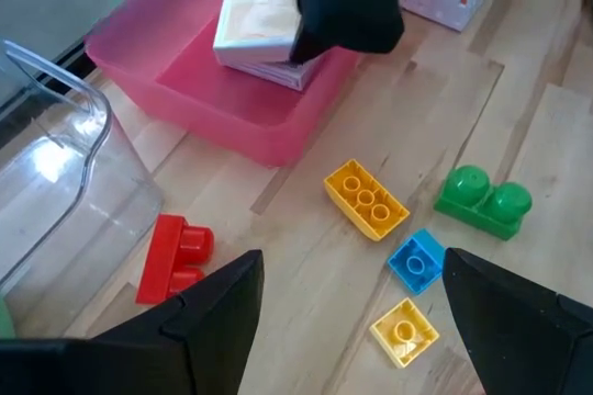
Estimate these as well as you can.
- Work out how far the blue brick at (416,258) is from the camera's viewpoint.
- 24.8 centimeters
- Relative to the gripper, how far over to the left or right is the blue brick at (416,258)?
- Right 5.4 centimeters
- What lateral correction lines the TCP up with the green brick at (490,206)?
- Right 11.3 centimeters
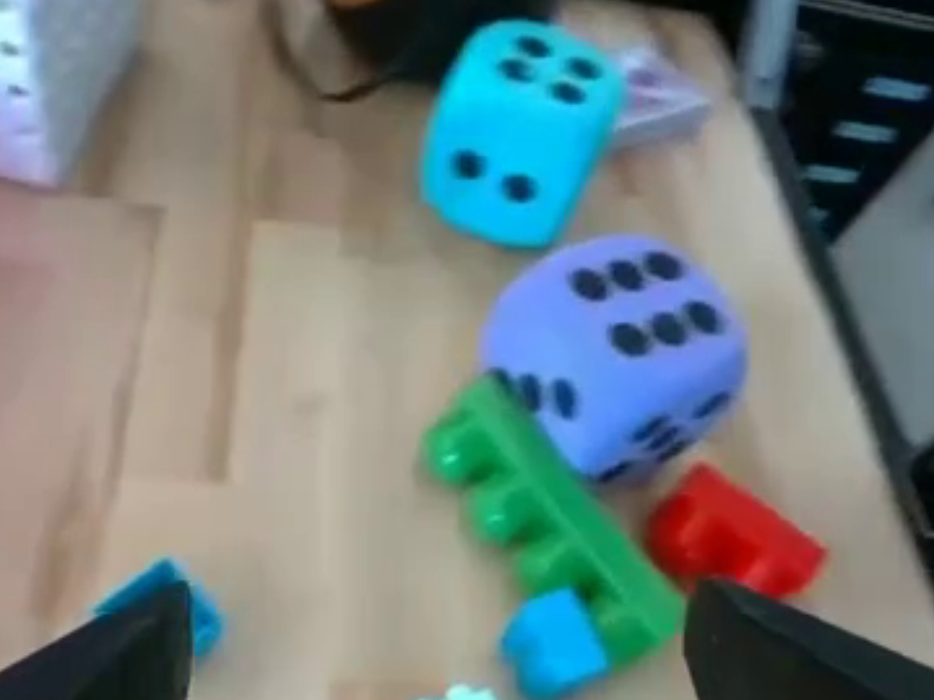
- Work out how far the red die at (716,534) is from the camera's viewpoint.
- 34.1 centimeters
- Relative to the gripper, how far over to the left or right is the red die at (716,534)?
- Right 13.0 centimeters
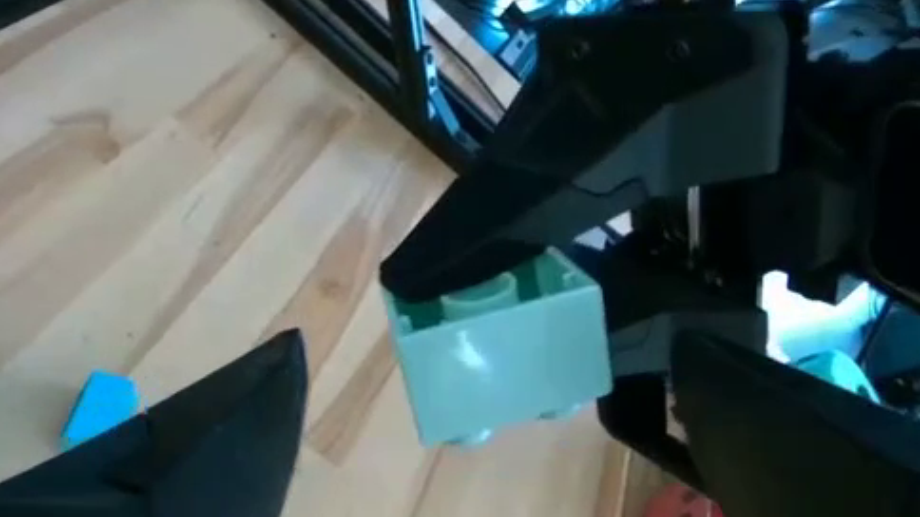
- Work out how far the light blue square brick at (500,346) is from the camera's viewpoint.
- 9.4 centimeters
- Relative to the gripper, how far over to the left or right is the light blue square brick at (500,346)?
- Left 0.2 centimeters
